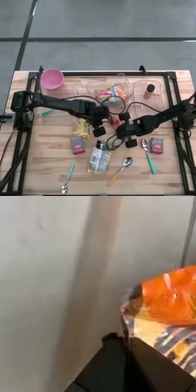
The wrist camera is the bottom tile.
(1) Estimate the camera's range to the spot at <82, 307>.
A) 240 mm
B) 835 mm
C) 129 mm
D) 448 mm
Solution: C) 129 mm
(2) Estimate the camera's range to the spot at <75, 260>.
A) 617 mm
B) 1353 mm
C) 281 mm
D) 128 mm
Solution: D) 128 mm
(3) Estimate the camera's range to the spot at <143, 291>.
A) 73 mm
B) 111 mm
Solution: B) 111 mm
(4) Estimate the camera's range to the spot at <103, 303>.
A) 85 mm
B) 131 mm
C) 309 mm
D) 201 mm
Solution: B) 131 mm
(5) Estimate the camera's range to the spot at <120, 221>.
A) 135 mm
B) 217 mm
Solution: A) 135 mm
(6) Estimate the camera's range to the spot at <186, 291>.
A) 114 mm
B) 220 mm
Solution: A) 114 mm
